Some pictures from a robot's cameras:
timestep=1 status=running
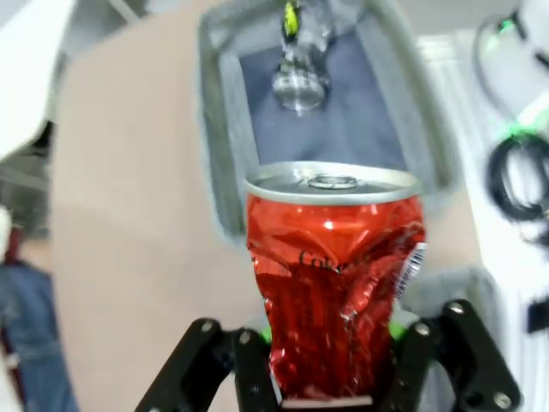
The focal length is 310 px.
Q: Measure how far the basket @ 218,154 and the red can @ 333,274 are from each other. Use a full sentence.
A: The red can @ 333,274 lies at a distance from the basket @ 218,154 of about 9.8 inches.
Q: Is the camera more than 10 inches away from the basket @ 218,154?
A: Yep.
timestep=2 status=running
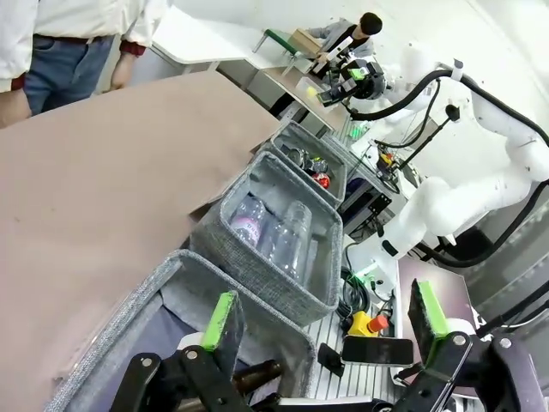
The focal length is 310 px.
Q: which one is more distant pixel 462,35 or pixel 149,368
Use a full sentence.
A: Of pixel 462,35 and pixel 149,368, the one farther from the camera is pixel 462,35.
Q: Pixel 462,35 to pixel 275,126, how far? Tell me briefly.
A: Pixel 462,35 and pixel 275,126 sit about 113.3 inches from each other.
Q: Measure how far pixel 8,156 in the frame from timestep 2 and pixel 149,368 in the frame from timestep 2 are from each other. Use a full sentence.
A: The straight-line distance between pixel 8,156 in the frame from timestep 2 and pixel 149,368 in the frame from timestep 2 is 17.7 inches.
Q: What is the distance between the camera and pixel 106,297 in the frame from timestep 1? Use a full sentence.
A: Relative to the camera, pixel 106,297 in the frame from timestep 1 sits at a depth of 14.7 inches.
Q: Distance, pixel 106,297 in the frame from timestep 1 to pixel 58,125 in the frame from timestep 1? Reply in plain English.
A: Straight-line distance, pixel 106,297 in the frame from timestep 1 to pixel 58,125 in the frame from timestep 1: 12.7 inches.
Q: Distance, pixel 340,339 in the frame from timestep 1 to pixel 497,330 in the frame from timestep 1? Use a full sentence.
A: Measured point to point, pixel 340,339 in the frame from timestep 1 and pixel 497,330 in the frame from timestep 1 are 8.1 inches apart.
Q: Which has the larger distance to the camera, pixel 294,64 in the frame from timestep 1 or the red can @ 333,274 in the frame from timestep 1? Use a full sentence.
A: Out of pixel 294,64 in the frame from timestep 1 and the red can @ 333,274 in the frame from timestep 1, the one further from the camera is pixel 294,64 in the frame from timestep 1.
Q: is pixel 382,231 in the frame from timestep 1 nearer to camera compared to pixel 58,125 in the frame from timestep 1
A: Yep.
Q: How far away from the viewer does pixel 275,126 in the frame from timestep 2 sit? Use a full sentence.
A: Relative to the camera, pixel 275,126 in the frame from timestep 2 sits at a depth of 39.2 inches.
